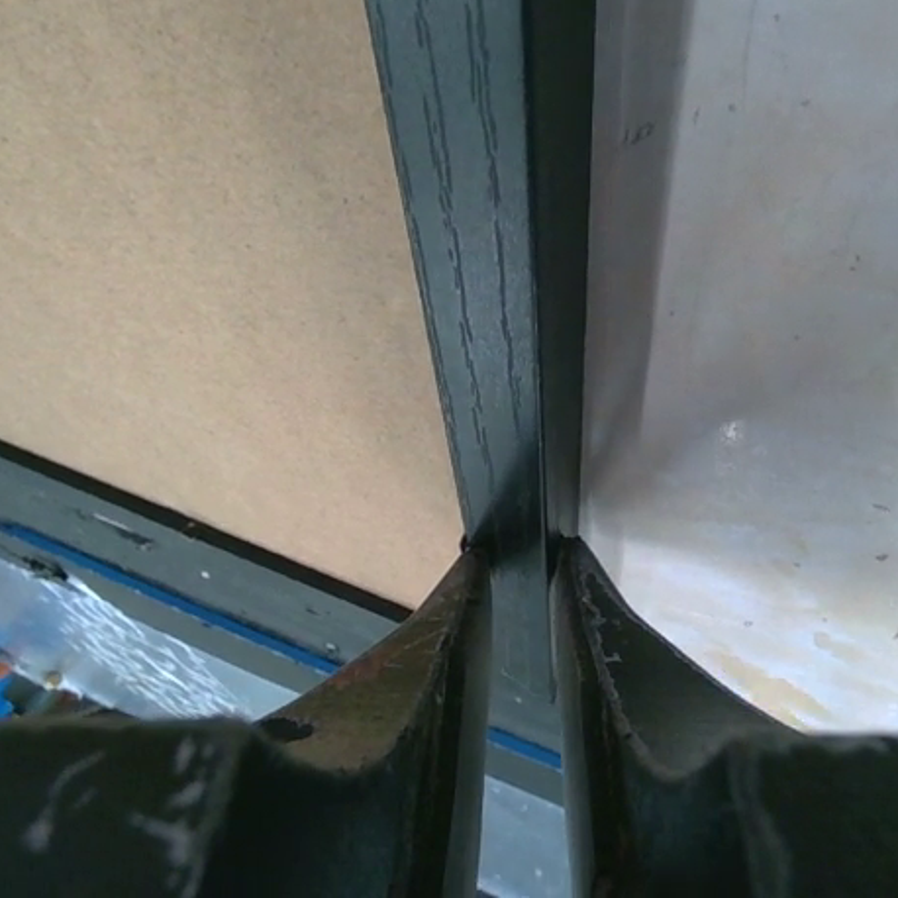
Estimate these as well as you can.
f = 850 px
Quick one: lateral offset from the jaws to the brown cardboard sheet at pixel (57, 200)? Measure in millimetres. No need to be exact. 79 left
